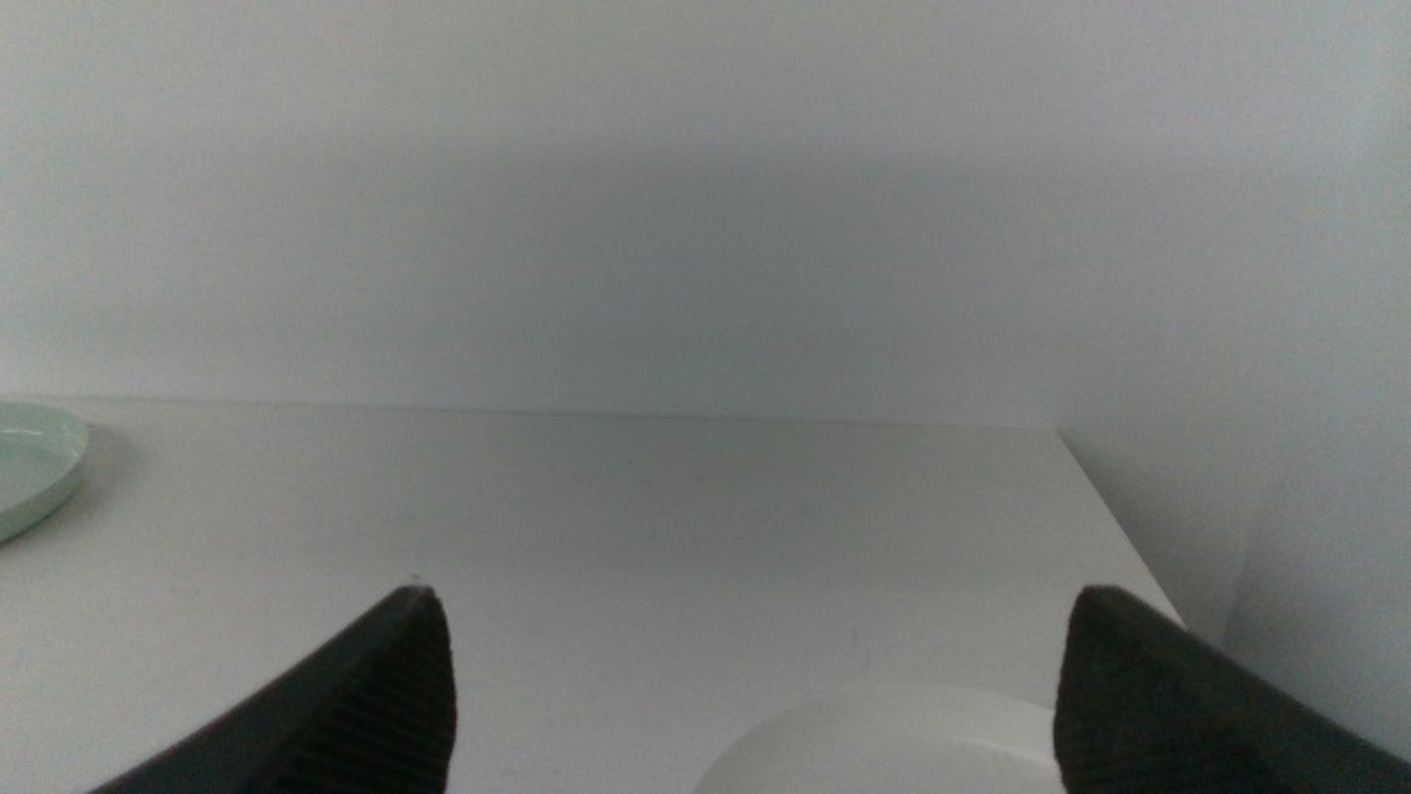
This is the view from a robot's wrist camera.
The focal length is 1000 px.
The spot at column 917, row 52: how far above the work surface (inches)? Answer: about 9.3 inches
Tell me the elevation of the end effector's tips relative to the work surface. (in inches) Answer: about 7.7 inches
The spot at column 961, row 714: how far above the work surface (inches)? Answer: about 0.7 inches
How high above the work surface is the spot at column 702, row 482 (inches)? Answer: about 0.0 inches
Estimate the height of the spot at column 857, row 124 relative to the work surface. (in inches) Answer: about 7.6 inches
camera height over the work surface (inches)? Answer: about 10.6 inches
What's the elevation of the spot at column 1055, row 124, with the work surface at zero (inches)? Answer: about 7.8 inches
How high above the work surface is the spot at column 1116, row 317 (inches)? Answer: about 3.2 inches
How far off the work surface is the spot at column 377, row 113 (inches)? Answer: about 7.3 inches
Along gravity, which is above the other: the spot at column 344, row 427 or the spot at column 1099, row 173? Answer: the spot at column 1099, row 173
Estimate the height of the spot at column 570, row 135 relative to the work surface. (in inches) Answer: about 7.0 inches
